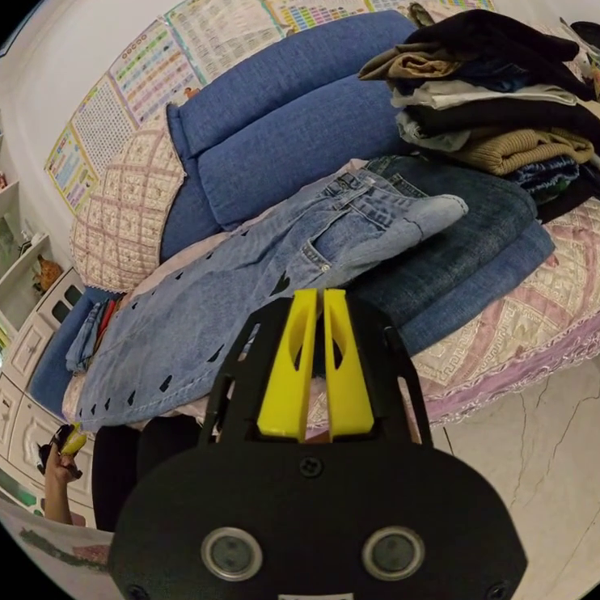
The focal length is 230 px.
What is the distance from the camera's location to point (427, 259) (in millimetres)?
308

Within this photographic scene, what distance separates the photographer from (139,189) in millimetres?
1042

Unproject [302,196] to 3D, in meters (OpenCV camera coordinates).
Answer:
(0.001, -0.422, 0.866)

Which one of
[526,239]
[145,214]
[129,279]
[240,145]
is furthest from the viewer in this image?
[129,279]

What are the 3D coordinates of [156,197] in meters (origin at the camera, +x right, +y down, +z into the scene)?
(-0.811, -0.551, 1.056)

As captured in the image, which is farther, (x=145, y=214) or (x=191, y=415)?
(x=145, y=214)

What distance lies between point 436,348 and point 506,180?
12.93 inches

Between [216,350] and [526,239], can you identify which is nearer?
[526,239]

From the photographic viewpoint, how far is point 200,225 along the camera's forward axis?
1.163 m

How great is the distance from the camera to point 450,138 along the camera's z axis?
0.317 m

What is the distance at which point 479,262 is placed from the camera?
26.6 cm

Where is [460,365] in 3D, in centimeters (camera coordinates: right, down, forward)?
(27.2, 11.6, 31.6)

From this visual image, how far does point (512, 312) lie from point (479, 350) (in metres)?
0.093

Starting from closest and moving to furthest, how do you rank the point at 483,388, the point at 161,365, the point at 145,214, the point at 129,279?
the point at 483,388, the point at 161,365, the point at 145,214, the point at 129,279

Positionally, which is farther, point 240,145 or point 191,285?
point 240,145

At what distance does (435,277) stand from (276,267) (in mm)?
314

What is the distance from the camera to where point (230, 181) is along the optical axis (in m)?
0.962

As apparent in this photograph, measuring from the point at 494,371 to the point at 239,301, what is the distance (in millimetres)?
582

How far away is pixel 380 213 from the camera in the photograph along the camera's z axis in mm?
394

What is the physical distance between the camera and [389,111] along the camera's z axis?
27.80 inches

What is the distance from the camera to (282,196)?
3.241ft

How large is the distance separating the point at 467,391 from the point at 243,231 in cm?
97.9

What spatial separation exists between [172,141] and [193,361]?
1200 mm
